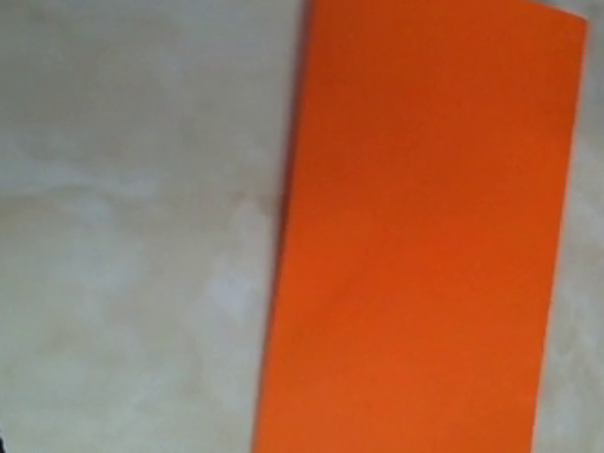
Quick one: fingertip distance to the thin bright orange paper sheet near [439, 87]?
142 mm, roughly.
